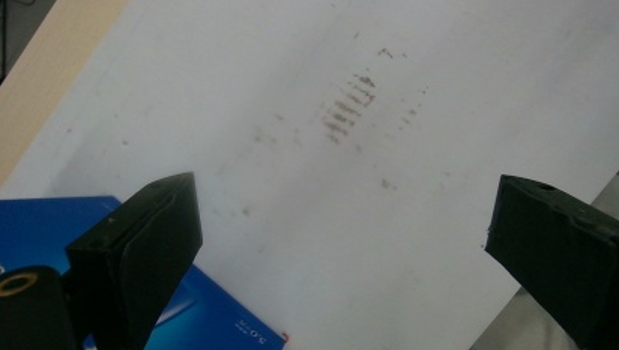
camera to the surface at (359, 317) distance pls
In centimetres, please.
32.6 cm
Can you tell how far the surface at (254, 298) is from the camera, in centimetres?
33.9 cm
What's the straight distance from the surface at (430, 146) over to the surface at (359, 317), in centimetres?
18.5 cm
Taking depth into account, what's the distance between the surface at (347, 57) and the surface at (254, 298), in centimetres?
26.5 cm
